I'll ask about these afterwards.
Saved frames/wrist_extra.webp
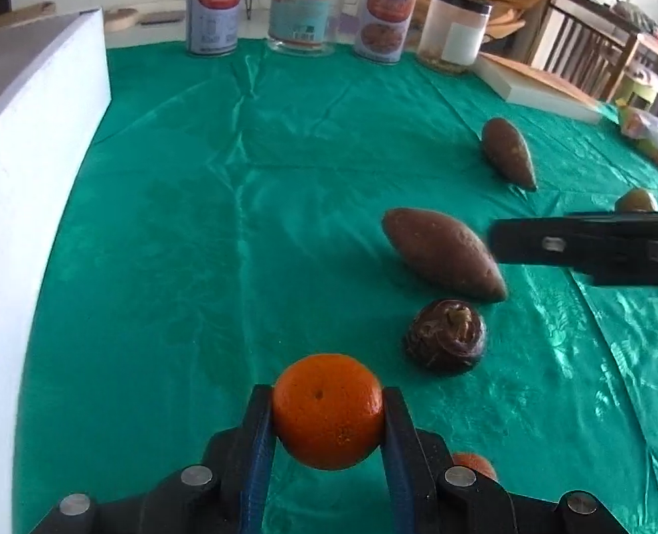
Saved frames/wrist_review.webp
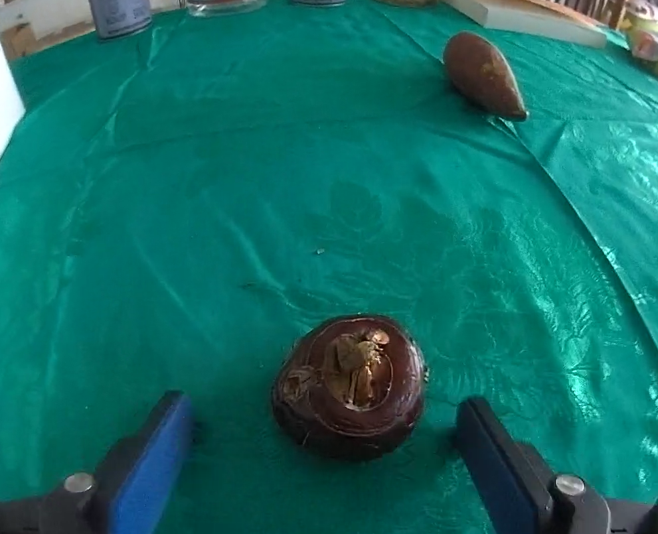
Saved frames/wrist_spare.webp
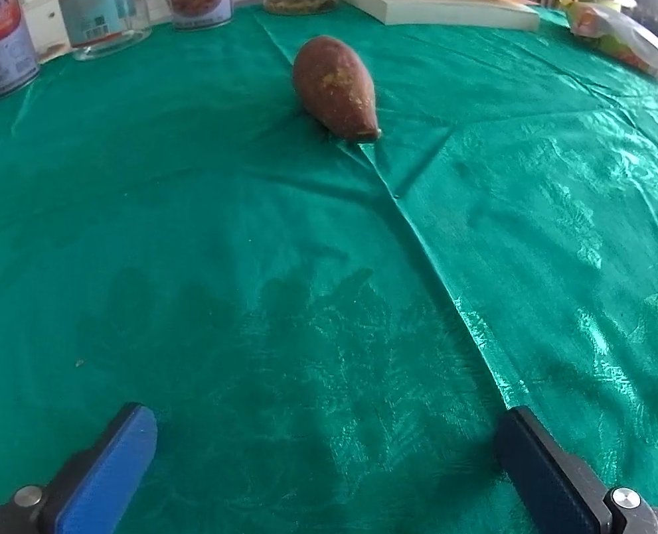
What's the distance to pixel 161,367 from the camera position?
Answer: Close to 121 mm.
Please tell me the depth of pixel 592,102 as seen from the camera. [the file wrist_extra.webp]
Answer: Roughly 526 mm.
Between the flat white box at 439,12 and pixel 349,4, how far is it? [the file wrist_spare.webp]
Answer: That's roughly 108 mm.
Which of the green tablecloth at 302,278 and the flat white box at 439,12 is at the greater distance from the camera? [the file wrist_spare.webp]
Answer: The flat white box, I'd say.
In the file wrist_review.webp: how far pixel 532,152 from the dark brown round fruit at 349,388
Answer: It's about 185 mm.
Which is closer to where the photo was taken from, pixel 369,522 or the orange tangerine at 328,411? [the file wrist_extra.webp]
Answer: The orange tangerine at 328,411, by the look of it.
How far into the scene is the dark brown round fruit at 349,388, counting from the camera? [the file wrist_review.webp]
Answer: Roughly 102 mm from the viewpoint.
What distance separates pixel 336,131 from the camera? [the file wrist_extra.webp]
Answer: The camera is 345 mm from pixel 336,131.
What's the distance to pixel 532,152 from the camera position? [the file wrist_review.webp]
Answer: About 211 mm.
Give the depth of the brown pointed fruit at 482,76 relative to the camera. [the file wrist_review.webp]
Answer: Estimated at 219 mm.
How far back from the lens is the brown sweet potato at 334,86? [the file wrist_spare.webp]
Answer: 183 mm or so.
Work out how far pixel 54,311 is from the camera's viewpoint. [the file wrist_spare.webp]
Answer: Estimated at 134 mm.
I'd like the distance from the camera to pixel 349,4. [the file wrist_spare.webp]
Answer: About 395 mm from the camera.
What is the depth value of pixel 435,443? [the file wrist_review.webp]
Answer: Looks like 113 mm.
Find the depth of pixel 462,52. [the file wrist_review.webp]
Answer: Maybe 230 mm.
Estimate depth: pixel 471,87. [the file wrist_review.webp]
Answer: 228 mm.
